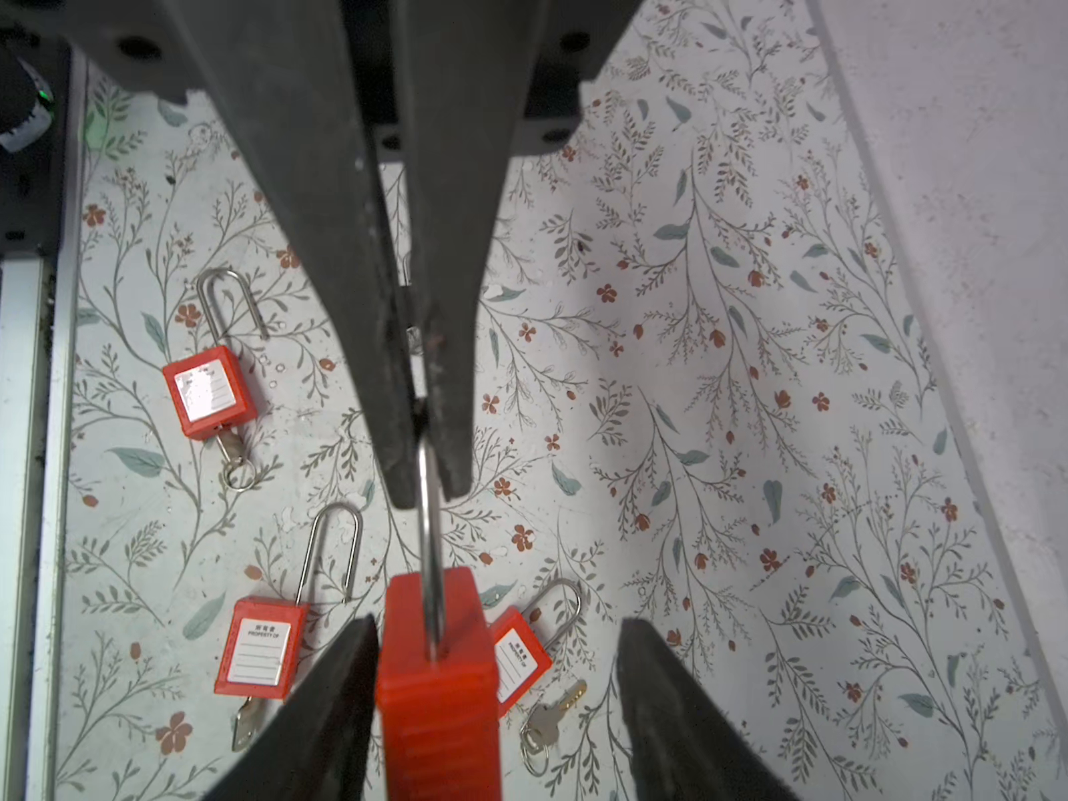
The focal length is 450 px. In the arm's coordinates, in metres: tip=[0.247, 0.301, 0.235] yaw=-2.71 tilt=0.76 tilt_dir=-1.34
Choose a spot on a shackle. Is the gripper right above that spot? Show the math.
Shackle: pixel (431, 541)
Spot straight below the gripper: (495, 643)
Offset right in the image ≈ -0.015 m
Offset up in the image ≈ 0.020 m
Image right, in the arm's axes = (cos(yaw), sin(yaw)) = (cos(-2.71), sin(-2.71)) = (-0.908, -0.418)
Image up, in the arm's axes = (-sin(yaw), cos(yaw)) = (0.418, -0.908)
Move = offset right × image right + offset up × image up = -0.015 × (-0.908, -0.418) + 0.020 × (0.418, -0.908) = (0.022, -0.012) m
Goal = tip + move = (0.247, 0.301) + (0.022, -0.012) = (0.269, 0.289) m
Distance to move = √(0.022² + (-0.012)²) = 0.025 m
Lined up (within 0.02 m)? 0.025 ≥ 0.02, so no
